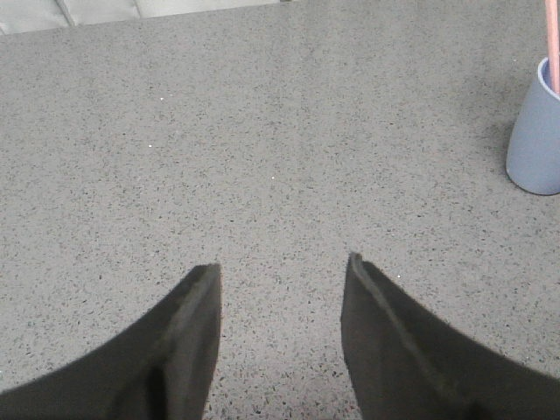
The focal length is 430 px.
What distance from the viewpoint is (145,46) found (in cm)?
55.7

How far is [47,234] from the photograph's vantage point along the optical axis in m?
0.380

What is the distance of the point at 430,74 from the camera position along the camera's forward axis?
49.9 centimetres

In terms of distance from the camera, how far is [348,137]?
44.1 cm

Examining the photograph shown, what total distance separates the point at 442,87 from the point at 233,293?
328mm

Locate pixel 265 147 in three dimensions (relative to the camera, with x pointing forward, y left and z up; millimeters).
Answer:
(437, 16, 44)

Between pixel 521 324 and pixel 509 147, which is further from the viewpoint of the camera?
pixel 509 147

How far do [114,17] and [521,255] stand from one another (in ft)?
1.866

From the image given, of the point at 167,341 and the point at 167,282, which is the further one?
the point at 167,282

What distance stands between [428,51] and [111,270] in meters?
0.434

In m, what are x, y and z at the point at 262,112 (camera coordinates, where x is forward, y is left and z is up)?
(0.470, 0.020, 0.086)

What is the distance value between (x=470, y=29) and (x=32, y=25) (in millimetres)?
579

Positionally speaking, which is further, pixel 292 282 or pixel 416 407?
pixel 292 282

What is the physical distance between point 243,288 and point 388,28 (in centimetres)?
40.3

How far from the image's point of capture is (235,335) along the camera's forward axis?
0.317 metres

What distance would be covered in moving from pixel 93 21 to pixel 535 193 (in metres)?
0.577

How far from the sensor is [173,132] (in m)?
0.456

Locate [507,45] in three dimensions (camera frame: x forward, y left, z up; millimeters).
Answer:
(528, -277, 177)

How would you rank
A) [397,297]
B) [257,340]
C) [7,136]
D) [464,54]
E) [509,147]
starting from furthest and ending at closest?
[464,54], [7,136], [509,147], [257,340], [397,297]

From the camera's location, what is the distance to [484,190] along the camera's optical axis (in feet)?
1.284

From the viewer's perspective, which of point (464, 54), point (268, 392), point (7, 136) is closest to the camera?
point (268, 392)

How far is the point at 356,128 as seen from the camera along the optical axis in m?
0.449

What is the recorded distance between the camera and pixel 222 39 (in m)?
0.562
